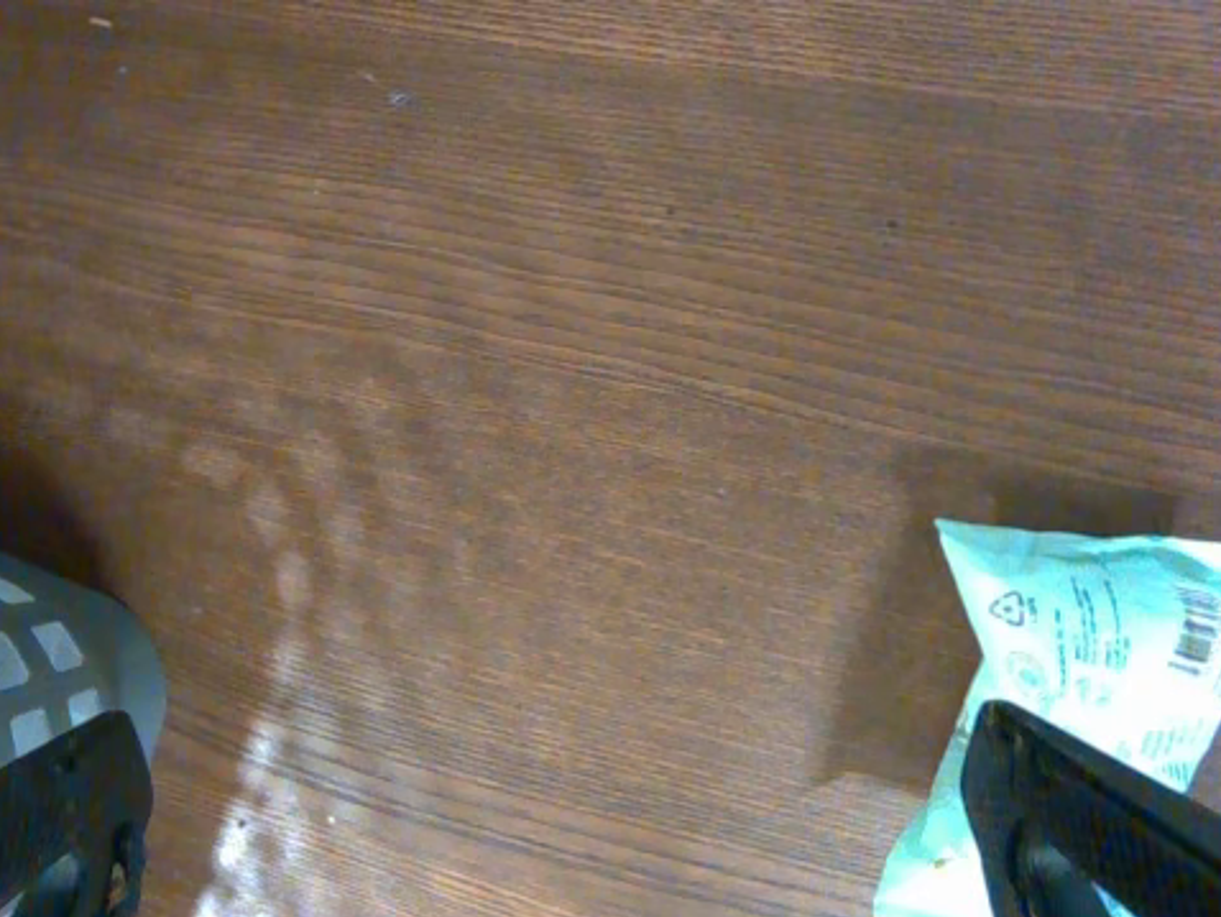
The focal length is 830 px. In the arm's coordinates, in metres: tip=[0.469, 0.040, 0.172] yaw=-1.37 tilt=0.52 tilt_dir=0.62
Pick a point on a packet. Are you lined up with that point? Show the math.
Packet: pixel (1117, 624)
Going straight down, the gripper lands at: (681, 574)
Gap right in the picture ≈ 0.113 m
Gap up in the picture ≈ -0.004 m
Picture right, in the arm's axes = (cos(yaw), sin(yaw)) = (cos(-1.37), sin(-1.37)) = (0.199, -0.980)
Picture up, in the arm's axes = (-sin(yaw), cos(yaw)) = (0.980, 0.199)
Move = gap right * picture right + gap up * picture up = 0.113 * (0.199, -0.980) + (-0.004) * (0.980, 0.199) = (0.019, -0.112) m
New position = tip + move = (0.469, 0.040) + (0.019, -0.112) = (0.488, -0.072) m
Length of the move = sqrt(0.019^2 + (-0.112)^2) = 0.114 m
Lined up (within 0.02 m)? 0.114 >= 0.02, so no
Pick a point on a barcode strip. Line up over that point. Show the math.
Barcode strip: pixel (1204, 609)
Going straight down, the gripper lands at: (681, 574)
Gap right in the picture ≈ 0.136 m
Gap up in the picture ≈ 0.000 m
Picture right, in the arm's axes = (cos(yaw), sin(yaw)) = (cos(-1.37), sin(-1.37)) = (0.199, -0.980)
Picture up, in the arm's axes = (-sin(yaw), cos(yaw)) = (0.980, 0.199)
Move = gap right * picture right + gap up * picture up = 0.136 * (0.199, -0.980) + 0.000 * (0.980, 0.199) = (0.027, -0.133) m
New position = tip + move = (0.469, 0.040) + (0.027, -0.133) = (0.496, -0.093) m
Length of the move = sqrt(0.027^2 + (-0.133)^2) = 0.136 m
Lined up to begin with (within 0.02 m)? 0.136 >= 0.02, so no
